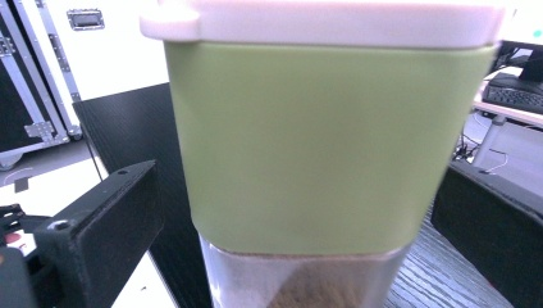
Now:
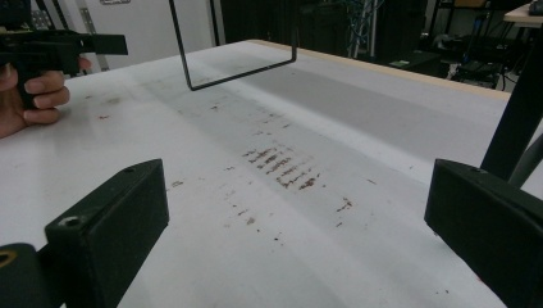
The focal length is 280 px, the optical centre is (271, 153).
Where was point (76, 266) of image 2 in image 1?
on the gripper
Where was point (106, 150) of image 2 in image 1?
out of view
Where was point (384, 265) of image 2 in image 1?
out of view
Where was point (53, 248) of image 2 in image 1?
on the gripper
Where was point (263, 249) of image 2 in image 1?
out of view
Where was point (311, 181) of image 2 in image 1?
out of view
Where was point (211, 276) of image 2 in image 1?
out of view
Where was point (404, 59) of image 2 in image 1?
hidden
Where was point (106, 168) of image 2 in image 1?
out of view
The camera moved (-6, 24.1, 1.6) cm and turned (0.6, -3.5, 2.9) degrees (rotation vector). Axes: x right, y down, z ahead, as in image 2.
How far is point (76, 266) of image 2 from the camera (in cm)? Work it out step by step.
Same point in image 1: it moves with the camera, so can't triangulate
Estimated depth ≈ 5.7 cm
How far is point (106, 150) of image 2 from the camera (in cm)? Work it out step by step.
Same point in image 1: out of view, so can't triangulate
Estimated depth ≈ 27.2 cm
